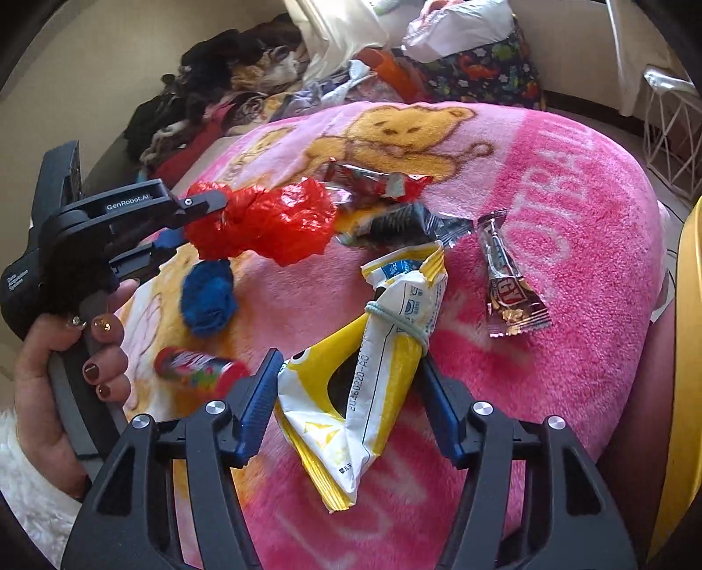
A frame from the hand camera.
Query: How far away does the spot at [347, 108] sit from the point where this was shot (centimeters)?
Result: About 32.8 cm.
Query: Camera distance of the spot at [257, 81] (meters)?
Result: 1.132 m.
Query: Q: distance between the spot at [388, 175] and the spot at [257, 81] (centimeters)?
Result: My estimate is 153.7 cm.
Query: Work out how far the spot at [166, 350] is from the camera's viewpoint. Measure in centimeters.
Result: It's roughly 17.8 cm from the lens.
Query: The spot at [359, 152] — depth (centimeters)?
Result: Roughly 24.6 cm.
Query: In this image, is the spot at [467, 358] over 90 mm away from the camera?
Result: Yes.
